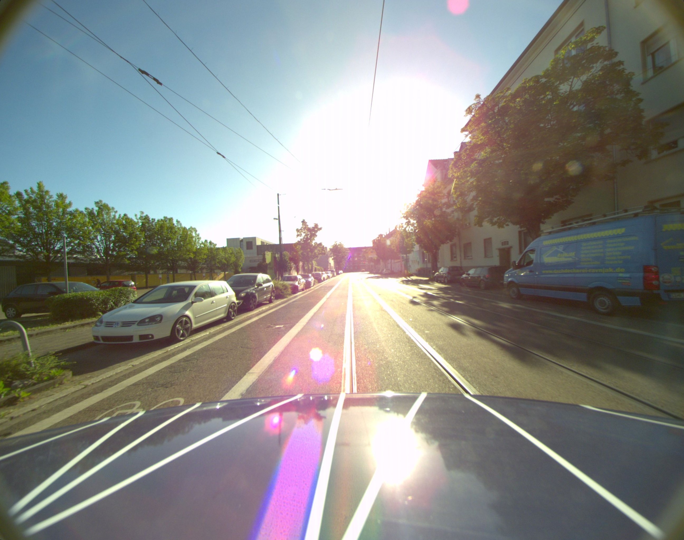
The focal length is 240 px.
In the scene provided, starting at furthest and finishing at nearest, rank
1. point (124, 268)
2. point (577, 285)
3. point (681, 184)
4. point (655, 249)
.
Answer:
point (124, 268)
point (681, 184)
point (577, 285)
point (655, 249)

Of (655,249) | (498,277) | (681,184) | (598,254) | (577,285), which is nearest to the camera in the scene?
(655,249)

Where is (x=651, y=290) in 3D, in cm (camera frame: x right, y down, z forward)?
(710, 42, 554)

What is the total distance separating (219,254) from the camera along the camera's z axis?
47989 millimetres

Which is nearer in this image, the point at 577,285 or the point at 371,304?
the point at 577,285

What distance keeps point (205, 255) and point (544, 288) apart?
44825mm

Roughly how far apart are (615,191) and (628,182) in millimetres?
507

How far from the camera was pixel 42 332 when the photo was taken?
22.5 ft

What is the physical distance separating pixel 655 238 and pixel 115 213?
1578 inches

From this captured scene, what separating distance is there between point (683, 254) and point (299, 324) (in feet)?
31.6

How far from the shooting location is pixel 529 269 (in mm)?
9318

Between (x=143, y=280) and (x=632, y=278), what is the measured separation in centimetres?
4448

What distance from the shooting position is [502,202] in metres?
11.3

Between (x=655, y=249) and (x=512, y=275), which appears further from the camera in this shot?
(x=512, y=275)

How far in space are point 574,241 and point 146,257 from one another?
39.8 m

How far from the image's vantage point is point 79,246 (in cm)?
2227

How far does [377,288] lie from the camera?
18173mm

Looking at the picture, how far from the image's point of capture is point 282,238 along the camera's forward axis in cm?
3144

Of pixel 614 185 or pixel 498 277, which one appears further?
pixel 498 277

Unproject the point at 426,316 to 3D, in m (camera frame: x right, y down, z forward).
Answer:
(2.68, 1.39, 7.70)

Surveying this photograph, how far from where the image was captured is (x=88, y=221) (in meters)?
23.1

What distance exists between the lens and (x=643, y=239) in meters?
5.71

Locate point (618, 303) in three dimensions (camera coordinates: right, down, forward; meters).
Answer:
(7.21, 0.82, 6.29)
